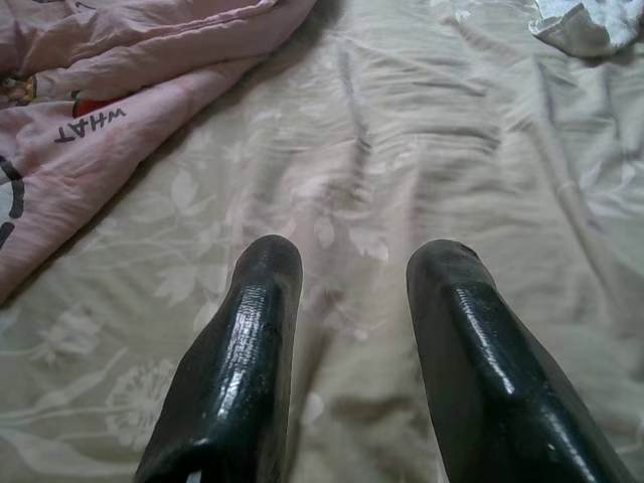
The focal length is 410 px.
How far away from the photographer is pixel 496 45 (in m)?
0.536

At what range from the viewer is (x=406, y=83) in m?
0.491

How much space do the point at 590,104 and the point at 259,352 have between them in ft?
1.783

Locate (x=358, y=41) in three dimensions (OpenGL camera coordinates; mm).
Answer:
(49, 270, -545)

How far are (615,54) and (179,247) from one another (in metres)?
0.588

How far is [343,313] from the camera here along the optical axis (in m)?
0.312

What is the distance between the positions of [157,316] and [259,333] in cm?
27.9

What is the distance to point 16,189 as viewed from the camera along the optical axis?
0.360 meters

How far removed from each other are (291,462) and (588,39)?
60.4 centimetres

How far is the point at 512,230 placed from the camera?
359 millimetres

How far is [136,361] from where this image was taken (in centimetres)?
29.1

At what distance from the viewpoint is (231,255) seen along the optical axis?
0.346 meters

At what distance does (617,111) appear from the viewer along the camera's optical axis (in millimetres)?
458

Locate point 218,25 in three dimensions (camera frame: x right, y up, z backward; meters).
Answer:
(-0.118, 0.247, -0.461)

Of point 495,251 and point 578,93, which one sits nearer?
point 495,251

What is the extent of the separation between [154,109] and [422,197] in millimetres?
287

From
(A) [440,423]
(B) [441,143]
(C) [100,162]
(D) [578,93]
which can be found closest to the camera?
(A) [440,423]

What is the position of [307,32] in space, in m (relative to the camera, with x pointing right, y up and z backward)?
(-0.021, 0.289, -0.558)

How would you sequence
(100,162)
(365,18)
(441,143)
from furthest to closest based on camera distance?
(365,18), (441,143), (100,162)

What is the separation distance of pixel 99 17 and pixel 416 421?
1.703 ft

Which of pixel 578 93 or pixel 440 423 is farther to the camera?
pixel 578 93

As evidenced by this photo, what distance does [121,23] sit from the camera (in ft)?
1.465

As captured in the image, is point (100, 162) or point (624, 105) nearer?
point (100, 162)
